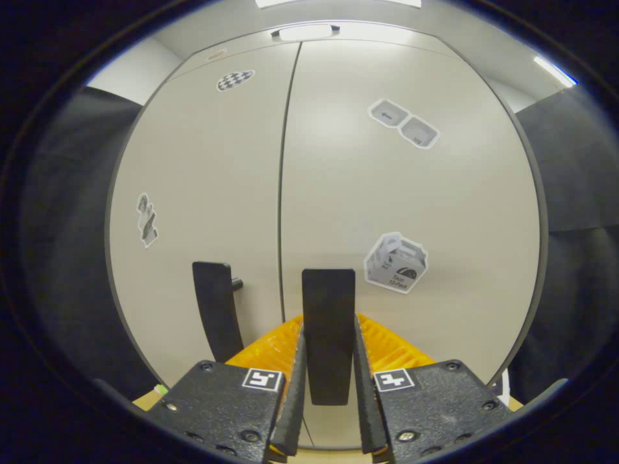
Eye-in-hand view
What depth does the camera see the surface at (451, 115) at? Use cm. 13.2
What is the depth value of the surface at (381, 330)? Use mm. 105
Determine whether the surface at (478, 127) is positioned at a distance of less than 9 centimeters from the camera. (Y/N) N
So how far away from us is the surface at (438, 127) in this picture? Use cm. 13.4
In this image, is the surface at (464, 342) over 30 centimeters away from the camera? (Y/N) N
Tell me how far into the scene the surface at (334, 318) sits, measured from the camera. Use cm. 11.0
